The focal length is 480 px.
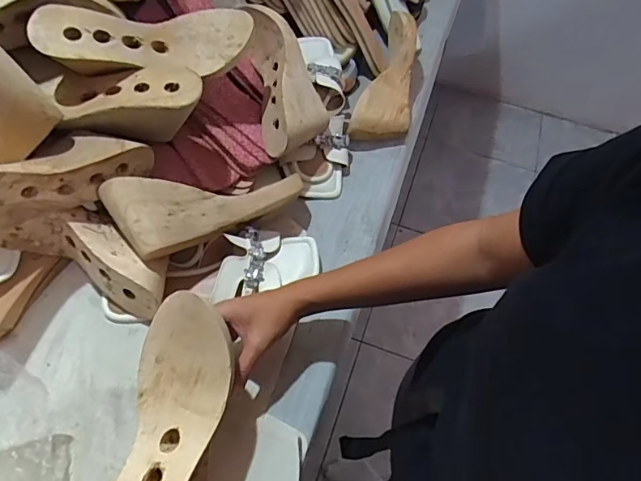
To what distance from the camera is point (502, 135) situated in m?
1.691

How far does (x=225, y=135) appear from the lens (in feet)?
2.007

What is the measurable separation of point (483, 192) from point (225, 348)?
1.347 m

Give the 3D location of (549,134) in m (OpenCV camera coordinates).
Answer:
(0.843, -0.390, 1.726)

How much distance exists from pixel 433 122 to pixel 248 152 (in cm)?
119.3

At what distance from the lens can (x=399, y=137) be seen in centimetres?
69.3

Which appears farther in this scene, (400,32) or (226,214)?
(400,32)

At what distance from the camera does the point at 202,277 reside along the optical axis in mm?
586

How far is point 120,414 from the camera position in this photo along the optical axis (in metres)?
0.504

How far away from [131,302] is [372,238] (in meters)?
0.294

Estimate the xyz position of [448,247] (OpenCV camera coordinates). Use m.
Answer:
(0.117, 0.006, 0.439)

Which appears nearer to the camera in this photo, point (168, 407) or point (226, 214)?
point (168, 407)

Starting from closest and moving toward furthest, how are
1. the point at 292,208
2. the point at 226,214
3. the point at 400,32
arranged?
the point at 226,214 < the point at 292,208 < the point at 400,32

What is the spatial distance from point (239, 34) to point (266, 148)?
14.2 cm

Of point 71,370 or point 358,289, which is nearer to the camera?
point 358,289

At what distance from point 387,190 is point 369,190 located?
0.027 metres

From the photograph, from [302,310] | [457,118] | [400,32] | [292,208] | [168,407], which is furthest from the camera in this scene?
[457,118]

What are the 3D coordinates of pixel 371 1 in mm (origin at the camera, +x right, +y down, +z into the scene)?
(86, -400, 780)

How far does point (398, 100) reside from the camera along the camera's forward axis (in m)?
0.696

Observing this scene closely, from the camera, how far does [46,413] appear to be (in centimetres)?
50.3

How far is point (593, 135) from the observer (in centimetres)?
172.8

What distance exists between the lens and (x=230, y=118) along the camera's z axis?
0.615 m

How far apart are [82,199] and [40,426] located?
0.751ft
